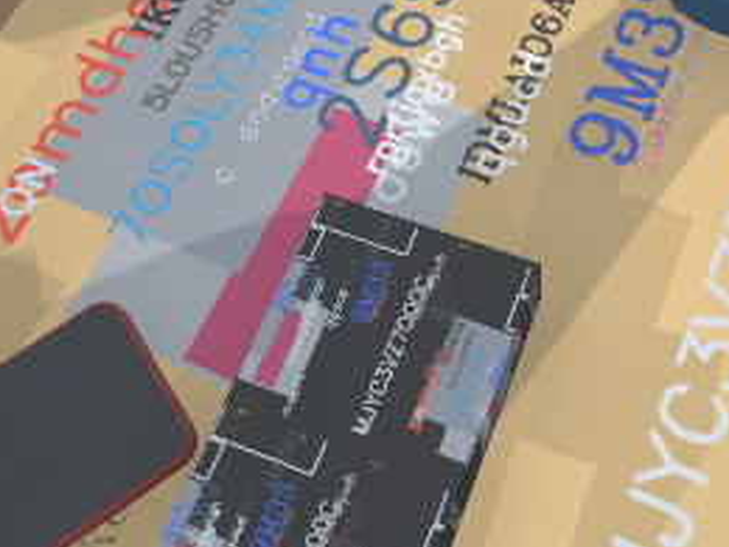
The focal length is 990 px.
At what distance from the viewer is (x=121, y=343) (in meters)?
0.411

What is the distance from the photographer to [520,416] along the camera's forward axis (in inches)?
15.07

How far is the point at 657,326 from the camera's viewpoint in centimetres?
38.5

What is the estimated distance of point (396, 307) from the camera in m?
0.361
